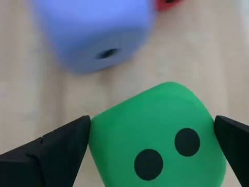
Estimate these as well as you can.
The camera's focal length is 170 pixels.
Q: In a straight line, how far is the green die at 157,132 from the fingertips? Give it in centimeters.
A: 1.2 centimeters in a straight line.
